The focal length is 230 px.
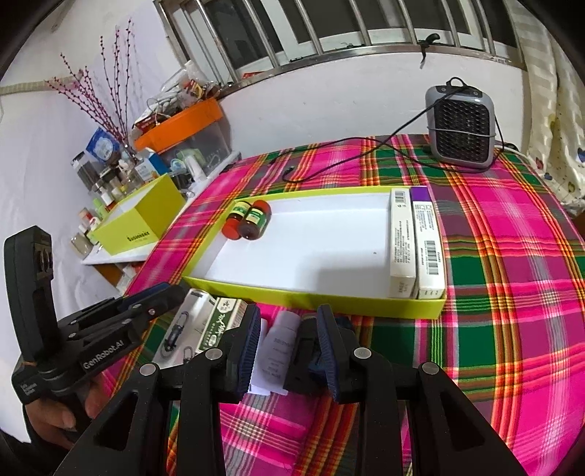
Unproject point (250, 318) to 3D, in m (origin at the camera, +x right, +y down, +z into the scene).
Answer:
(-0.019, 0.032, 0.103)

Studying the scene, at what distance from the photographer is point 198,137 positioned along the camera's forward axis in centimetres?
56.7

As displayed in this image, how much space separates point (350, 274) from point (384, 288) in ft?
0.127

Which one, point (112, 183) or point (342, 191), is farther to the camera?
point (112, 183)

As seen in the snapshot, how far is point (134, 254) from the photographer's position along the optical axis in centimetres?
45.6

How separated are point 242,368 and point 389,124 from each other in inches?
27.66

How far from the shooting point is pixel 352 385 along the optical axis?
0.215 ft

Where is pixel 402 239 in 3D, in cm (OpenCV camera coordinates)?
(9.8, -1.1, 18.3)

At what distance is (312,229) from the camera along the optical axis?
0.920 feet

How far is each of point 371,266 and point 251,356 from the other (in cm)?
16.2

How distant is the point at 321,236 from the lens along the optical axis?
0.266 m

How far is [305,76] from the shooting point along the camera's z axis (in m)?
0.507

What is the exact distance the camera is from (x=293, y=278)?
0.780ft

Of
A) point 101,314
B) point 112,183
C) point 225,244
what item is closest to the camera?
point 101,314

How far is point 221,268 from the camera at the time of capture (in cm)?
29.0

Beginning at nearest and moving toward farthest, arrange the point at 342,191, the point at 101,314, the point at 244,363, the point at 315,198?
the point at 244,363, the point at 101,314, the point at 342,191, the point at 315,198

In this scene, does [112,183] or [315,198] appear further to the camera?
[112,183]

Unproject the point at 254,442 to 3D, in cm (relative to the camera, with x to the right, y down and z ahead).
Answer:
(-3.0, 15.5, 13.3)

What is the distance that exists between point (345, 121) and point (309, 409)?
2.265ft

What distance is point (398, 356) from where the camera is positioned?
0.491 feet

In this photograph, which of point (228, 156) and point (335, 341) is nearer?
point (335, 341)

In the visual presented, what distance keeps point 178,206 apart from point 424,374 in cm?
57.1

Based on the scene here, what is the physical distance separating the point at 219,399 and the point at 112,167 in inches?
42.64
